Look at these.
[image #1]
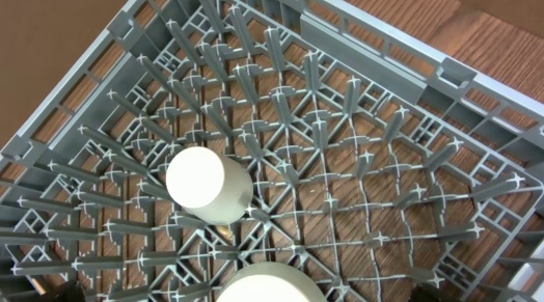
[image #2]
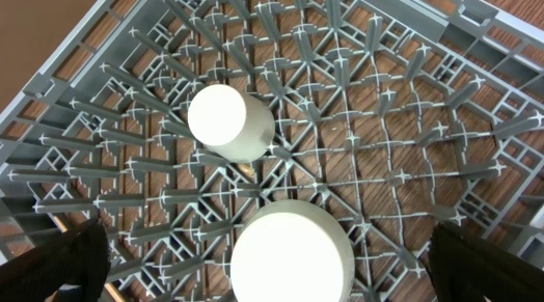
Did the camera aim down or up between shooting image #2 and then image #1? up
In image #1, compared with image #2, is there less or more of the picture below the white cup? less
